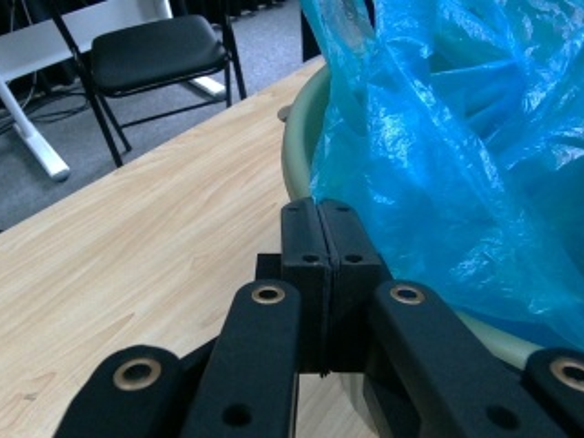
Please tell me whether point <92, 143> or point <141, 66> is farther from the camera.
point <92, 143>
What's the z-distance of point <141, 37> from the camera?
119cm
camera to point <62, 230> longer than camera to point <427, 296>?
yes
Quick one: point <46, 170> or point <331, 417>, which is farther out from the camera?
point <46, 170>
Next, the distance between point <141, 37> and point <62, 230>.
99cm
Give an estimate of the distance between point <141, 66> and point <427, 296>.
115cm
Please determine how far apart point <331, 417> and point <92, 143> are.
163cm
